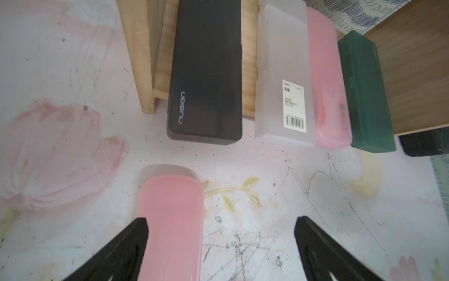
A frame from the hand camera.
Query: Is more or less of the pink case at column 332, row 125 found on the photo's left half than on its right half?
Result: less
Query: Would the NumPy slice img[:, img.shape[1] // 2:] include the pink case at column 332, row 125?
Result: yes
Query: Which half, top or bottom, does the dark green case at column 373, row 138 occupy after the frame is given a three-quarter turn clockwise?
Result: top
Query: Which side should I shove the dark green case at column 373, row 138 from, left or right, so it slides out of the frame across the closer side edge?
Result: left
